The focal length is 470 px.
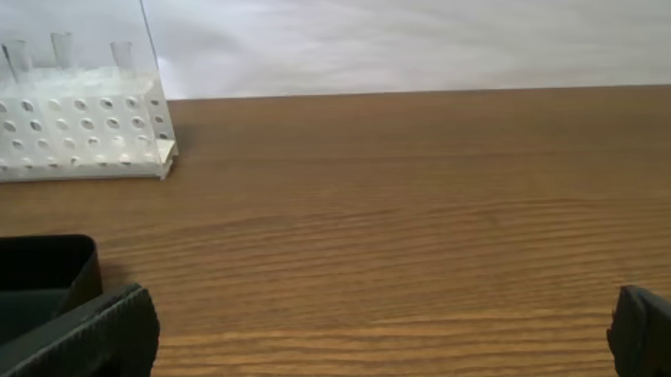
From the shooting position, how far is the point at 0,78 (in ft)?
1.494

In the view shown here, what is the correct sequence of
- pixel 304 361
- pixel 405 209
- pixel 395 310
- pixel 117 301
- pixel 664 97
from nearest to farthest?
1. pixel 117 301
2. pixel 304 361
3. pixel 395 310
4. pixel 405 209
5. pixel 664 97

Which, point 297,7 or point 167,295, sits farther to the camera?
point 297,7

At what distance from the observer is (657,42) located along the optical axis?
574 millimetres

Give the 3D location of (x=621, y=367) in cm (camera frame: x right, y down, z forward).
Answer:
(5.7, 3.6, 8.9)

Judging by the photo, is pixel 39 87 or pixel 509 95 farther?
pixel 509 95

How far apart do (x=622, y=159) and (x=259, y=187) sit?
373mm

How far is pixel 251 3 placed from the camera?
21.99 inches

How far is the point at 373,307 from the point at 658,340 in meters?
0.255

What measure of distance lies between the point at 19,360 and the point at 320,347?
0.790 feet

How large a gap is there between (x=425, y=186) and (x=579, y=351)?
19.9cm

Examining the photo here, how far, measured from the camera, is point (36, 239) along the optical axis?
1.089ft

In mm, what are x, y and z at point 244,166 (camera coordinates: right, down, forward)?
(-90, -23, 481)

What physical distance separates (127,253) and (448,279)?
0.246 m

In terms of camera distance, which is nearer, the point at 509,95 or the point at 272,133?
the point at 272,133

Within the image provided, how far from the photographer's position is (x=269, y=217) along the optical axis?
1.348 feet

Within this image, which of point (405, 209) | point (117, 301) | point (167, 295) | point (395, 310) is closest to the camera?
point (117, 301)

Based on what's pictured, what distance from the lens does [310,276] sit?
0.350m

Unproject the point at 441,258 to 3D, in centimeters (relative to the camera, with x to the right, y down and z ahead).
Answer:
(8.2, 5.4, 35.9)

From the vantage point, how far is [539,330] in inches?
11.74

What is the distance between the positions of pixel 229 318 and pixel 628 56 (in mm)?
594

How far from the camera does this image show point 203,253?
0.377 metres

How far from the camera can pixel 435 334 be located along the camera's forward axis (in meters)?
0.301
